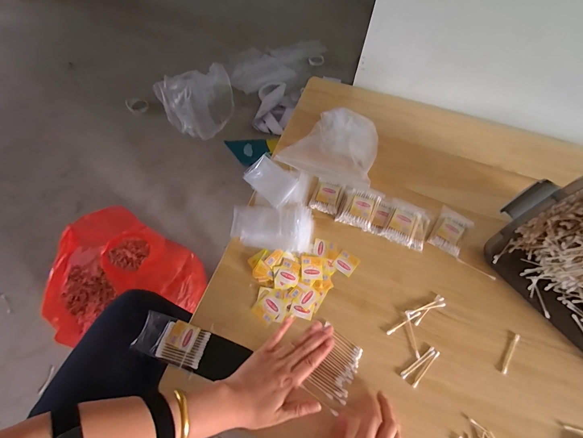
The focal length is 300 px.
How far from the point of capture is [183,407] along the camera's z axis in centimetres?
35.4

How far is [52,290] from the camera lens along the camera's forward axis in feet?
2.32

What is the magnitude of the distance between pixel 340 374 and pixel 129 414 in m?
0.30

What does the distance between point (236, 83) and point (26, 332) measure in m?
1.31

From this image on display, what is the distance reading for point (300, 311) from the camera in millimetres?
520

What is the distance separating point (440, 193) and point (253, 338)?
0.48m

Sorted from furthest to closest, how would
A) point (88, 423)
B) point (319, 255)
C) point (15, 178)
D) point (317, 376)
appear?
point (15, 178), point (319, 255), point (317, 376), point (88, 423)

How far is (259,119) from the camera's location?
138.7 cm

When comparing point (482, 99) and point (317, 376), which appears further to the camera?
point (482, 99)

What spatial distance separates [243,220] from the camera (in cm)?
58.7

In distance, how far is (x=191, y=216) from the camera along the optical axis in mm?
1235

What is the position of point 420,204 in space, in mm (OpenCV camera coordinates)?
(269, -31, 624)

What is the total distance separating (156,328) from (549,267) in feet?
2.23

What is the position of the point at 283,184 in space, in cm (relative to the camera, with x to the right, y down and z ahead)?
(-1.7, -6.9, 60.0)

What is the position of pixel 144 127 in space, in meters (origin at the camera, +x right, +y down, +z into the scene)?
(-0.664, -0.414, 1.356)

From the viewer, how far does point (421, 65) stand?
29.19 inches

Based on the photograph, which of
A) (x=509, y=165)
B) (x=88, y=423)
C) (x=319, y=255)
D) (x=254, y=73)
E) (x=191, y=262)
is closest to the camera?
(x=88, y=423)

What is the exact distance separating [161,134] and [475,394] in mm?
1388

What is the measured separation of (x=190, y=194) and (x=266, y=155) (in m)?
0.72

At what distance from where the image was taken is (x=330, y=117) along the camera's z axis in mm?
665

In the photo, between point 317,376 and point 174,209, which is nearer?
point 317,376

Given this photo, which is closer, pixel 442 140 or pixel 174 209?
pixel 442 140

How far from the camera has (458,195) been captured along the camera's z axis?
0.64m
